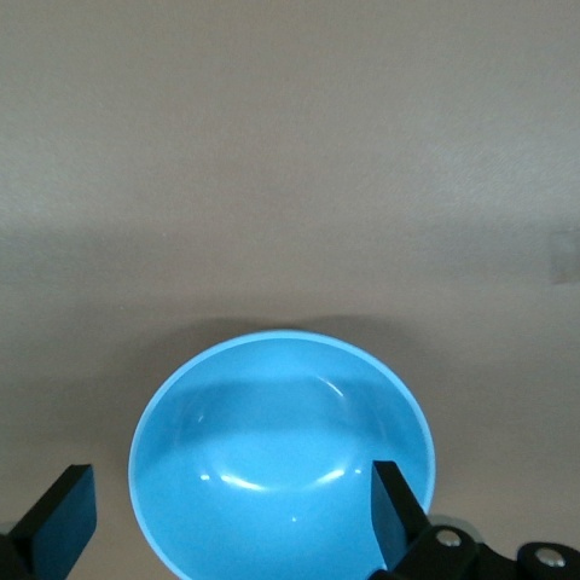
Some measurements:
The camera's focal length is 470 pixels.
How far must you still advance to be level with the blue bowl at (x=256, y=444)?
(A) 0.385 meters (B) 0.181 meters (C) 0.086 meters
(C) 0.086 meters
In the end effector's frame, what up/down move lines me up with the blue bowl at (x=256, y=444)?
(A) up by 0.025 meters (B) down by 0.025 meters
(B) down by 0.025 meters
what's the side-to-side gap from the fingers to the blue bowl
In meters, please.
right by 0.006 meters
